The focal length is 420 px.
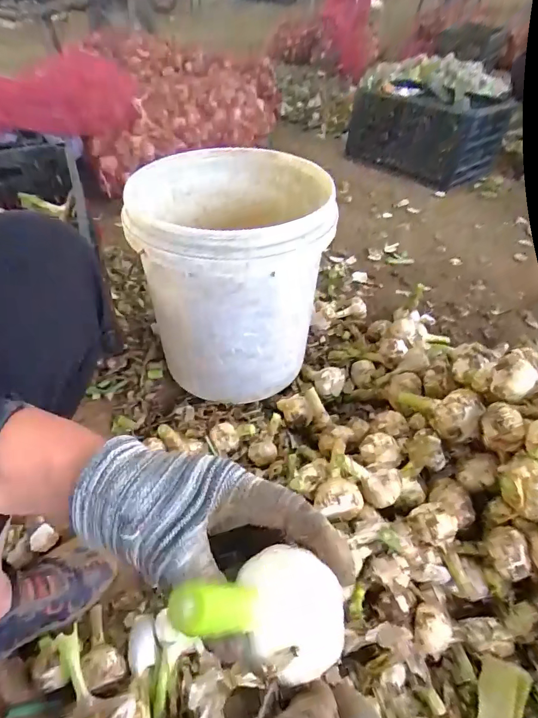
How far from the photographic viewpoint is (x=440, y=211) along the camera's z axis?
125.2 cm

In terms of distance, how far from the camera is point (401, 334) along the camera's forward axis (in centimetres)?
74.4

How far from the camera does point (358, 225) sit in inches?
47.31

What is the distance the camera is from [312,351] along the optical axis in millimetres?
824

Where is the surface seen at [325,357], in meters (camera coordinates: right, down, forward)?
(0.107, -0.004, 0.804)

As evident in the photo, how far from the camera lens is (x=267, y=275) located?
0.514m

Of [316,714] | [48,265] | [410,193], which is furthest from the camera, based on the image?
[410,193]

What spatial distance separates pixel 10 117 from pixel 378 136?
45.57 inches

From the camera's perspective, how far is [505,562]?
0.470m

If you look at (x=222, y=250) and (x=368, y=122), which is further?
(x=368, y=122)

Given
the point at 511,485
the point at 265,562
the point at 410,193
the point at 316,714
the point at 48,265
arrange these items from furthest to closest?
the point at 410,193 → the point at 511,485 → the point at 48,265 → the point at 265,562 → the point at 316,714

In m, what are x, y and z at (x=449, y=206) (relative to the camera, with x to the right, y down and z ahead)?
(0.546, -0.466, 1.279)

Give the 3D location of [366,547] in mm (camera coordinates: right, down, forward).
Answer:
(111, 216, 493)

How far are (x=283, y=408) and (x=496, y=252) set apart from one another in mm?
790

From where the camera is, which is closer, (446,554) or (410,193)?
(446,554)

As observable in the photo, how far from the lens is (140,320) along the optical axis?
0.861 metres

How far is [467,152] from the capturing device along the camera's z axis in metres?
1.321

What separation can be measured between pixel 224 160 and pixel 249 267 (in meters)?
0.285

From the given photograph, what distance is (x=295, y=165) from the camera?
0.662 metres

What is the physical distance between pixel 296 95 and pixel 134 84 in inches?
38.63

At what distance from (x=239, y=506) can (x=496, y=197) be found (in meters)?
1.507

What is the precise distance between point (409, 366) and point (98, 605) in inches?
21.99

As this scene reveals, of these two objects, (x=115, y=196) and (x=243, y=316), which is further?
(x=115, y=196)
